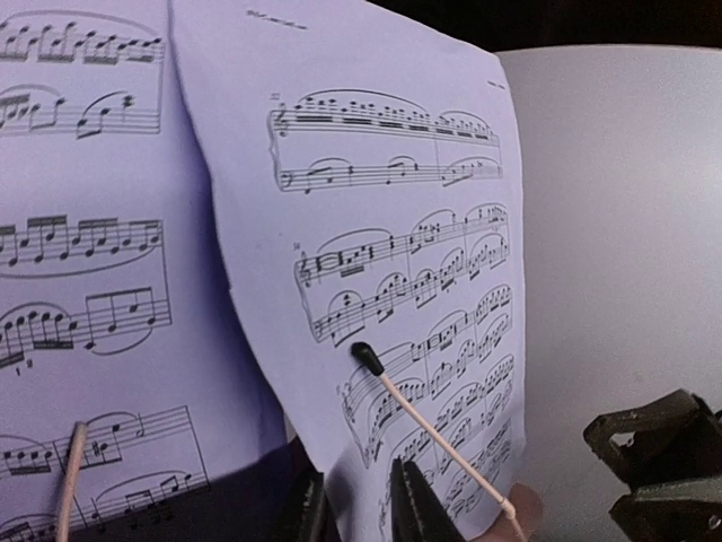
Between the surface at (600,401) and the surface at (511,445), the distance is 47.4 cm.
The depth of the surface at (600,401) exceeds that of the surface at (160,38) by 48.6 cm.
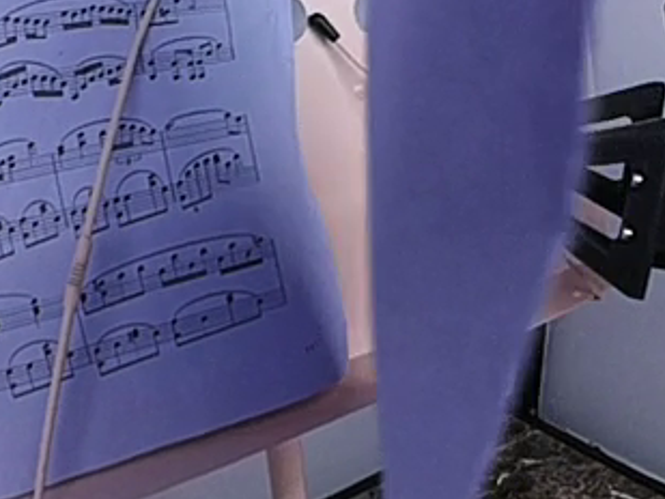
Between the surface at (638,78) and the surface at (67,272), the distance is 75.1 cm.
